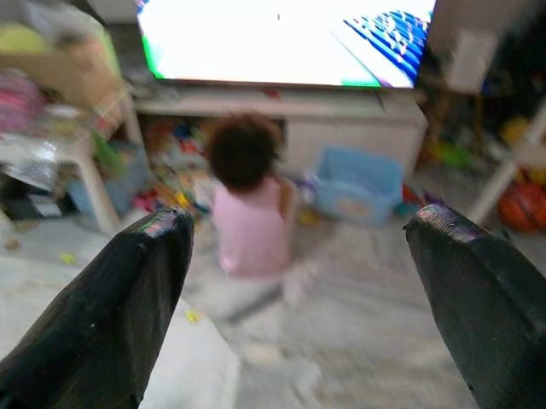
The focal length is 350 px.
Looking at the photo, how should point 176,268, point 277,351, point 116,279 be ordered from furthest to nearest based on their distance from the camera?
point 277,351 > point 176,268 > point 116,279

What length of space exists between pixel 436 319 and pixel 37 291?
4.139ft

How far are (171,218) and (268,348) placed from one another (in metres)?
0.949

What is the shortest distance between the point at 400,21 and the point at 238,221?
97.1 cm

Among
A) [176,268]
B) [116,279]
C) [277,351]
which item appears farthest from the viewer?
[277,351]

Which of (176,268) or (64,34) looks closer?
(176,268)

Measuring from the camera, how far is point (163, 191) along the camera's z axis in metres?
1.433

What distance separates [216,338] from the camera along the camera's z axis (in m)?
0.966

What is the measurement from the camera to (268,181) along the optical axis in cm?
97.6

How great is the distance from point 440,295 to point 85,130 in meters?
1.149

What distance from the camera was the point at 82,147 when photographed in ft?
3.410

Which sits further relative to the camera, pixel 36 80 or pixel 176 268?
pixel 36 80

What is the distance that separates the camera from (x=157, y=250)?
0.247 feet

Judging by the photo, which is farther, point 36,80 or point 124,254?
point 36,80

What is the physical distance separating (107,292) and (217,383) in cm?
94.0

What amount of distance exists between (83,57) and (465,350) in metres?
1.254

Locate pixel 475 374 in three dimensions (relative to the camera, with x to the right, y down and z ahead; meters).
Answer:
(0.043, 0.037, 0.074)

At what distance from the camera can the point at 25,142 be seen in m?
1.006

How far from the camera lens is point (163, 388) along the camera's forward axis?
0.870m

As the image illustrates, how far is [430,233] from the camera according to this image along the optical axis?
0.293 feet

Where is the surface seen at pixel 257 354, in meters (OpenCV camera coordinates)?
(-0.041, 0.416, 0.934)

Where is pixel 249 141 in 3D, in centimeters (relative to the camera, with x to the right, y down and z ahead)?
(-5.7, -14.5, 86.5)

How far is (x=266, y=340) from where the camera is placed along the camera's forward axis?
96.3 centimetres
